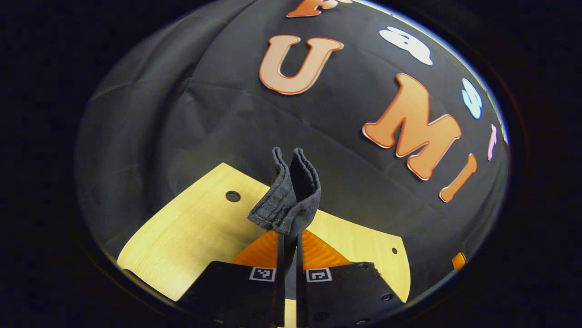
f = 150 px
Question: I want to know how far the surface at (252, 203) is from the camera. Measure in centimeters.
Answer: 49.4

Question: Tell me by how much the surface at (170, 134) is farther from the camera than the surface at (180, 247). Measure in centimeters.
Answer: 25.7

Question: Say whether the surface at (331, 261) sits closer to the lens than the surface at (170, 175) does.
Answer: Yes.

